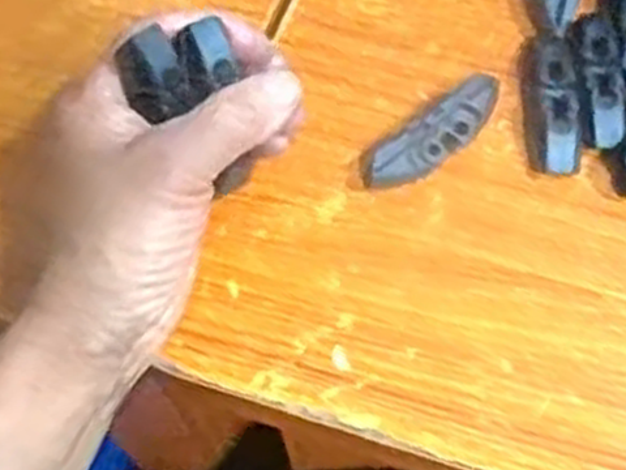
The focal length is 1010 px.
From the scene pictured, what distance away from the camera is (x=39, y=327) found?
35.9 cm

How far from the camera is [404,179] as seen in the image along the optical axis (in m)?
0.425

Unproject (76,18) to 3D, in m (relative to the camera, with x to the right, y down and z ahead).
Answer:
(-0.113, -0.104, 0.497)

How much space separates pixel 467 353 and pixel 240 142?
0.122m

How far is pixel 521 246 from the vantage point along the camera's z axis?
418 millimetres

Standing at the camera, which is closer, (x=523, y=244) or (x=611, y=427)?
(x=611, y=427)

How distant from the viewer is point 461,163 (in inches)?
17.15

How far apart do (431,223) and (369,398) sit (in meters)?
0.082

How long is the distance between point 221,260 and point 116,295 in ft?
0.229

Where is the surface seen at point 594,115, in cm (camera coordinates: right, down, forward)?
(12.1, -5.1, 42.7)

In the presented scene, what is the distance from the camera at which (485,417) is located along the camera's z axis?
0.385 meters

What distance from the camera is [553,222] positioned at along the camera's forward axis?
1.385 feet

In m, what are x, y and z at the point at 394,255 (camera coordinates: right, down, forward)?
(0.034, 0.008, 0.420)

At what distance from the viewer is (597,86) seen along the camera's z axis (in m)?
0.431

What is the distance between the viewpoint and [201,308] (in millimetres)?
413

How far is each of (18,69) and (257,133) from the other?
0.531ft

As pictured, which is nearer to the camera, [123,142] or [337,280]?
[123,142]

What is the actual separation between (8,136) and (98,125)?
0.376 ft

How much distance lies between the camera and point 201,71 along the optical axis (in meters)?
0.386

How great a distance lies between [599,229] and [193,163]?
174 mm
